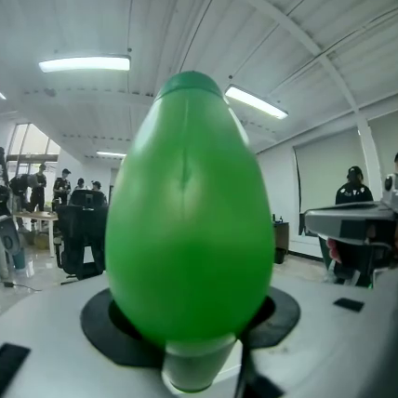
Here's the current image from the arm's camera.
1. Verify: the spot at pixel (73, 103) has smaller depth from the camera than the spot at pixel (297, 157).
Yes.
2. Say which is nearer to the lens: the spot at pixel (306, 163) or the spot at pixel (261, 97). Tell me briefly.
The spot at pixel (261, 97) is nearer the lens.
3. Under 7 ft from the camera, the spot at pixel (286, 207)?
No.
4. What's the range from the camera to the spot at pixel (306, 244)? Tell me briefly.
Around 9.2 ft.
